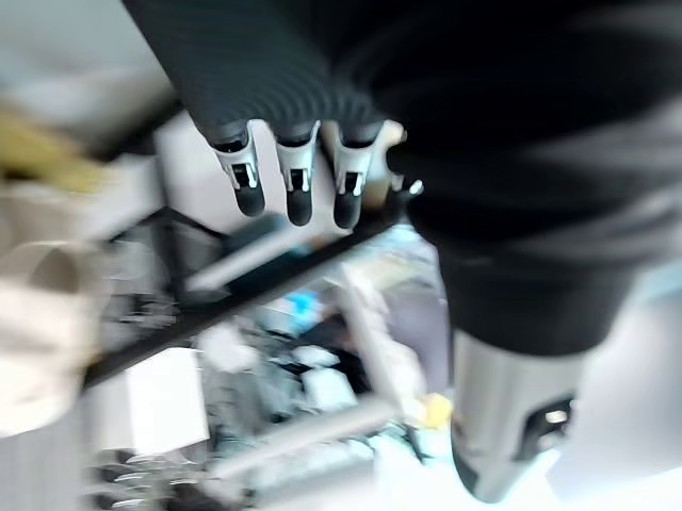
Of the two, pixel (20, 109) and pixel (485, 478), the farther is pixel (20, 109).
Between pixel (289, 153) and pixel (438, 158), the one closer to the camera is pixel (438, 158).
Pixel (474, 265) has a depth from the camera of 60 millimeters.
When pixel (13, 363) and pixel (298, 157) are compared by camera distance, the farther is pixel (13, 363).
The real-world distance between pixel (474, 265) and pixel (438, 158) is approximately 20 millimeters.
